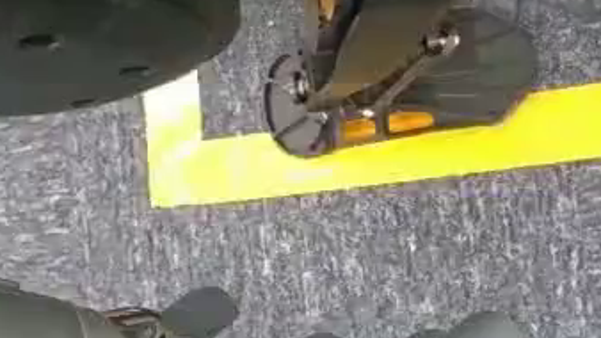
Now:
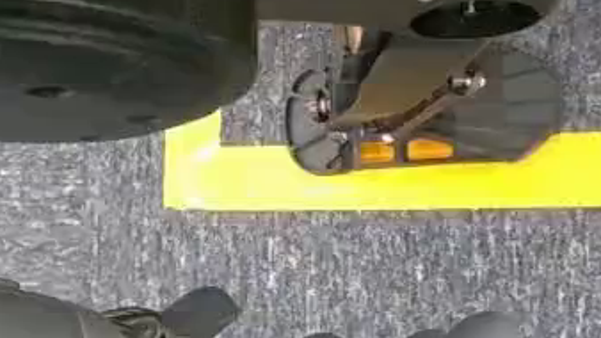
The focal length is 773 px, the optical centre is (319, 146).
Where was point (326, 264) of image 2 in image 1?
[319, 245]
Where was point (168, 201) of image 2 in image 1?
[155, 200]
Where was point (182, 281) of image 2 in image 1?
[177, 279]
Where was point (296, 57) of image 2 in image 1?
[269, 44]
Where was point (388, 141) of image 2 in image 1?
[369, 116]
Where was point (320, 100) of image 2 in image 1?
[298, 81]
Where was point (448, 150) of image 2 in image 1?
[429, 119]
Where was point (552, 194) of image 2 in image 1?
[534, 152]
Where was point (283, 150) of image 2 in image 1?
[266, 137]
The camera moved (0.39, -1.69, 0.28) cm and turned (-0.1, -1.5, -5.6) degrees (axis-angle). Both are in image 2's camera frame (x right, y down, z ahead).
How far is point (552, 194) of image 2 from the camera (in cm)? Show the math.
Match in image 1: (534, 152)
Lens distortion: small
With the camera's turn undone = (534, 152) rotated by (0.1, 1.5, 5.6) degrees = (554, 173)
Parallax in y = 173 - 194 = -21 px
Pixels from centre = 173 - 146 = 27 px
Depth = (focal length * move down - pixels from centre * move ahead) / parallax = (773 * (-1.69) - 27 * 0.28) / (-21) = (-1306.37 - 7.56) / (-21) = -1313.93 / (-21) = 62.6 cm
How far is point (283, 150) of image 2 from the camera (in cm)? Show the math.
Match in image 1: (266, 137)
Lens distortion: small
With the camera's turn undone = (266, 137) rotated by (0.1, 1.5, 5.6) degrees = (287, 132)
Parallax in y = 132 - 150 = -18 px
Pixels from centre = 132 - 146 = -14 px
Depth = (focal length * move down - pixels from centre * move ahead) / parallax = (773 * (-1.69) - (-14) * 0.28) / (-18) = (-1306.37 - (-3.92)) / (-18) = -1302.45 / (-18) = 72.4 cm
